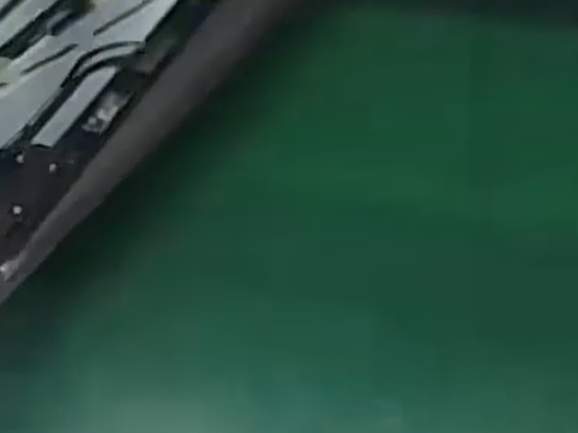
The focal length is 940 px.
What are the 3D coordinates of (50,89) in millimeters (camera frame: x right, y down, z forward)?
(-94, -50, 359)

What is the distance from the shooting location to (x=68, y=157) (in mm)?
332

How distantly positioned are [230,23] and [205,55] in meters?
0.020

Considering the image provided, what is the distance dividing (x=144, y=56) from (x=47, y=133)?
0.052m

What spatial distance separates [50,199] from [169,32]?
3.69 inches

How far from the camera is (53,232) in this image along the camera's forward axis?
318 mm

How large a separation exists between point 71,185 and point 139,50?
0.070 m

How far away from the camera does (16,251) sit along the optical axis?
0.302 m

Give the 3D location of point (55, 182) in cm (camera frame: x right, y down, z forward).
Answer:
(-8.2, -1.2, 32.3)

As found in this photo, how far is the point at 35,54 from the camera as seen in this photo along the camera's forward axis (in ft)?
1.232

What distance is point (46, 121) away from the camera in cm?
34.4

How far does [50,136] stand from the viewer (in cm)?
33.8

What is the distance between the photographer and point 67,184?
325 mm

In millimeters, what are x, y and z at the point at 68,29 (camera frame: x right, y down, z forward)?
(-93, -79, 384)

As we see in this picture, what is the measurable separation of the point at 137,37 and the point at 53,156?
7.0cm

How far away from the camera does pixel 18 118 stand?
348mm

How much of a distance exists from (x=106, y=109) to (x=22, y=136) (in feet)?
0.107

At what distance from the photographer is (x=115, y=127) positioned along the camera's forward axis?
345 millimetres
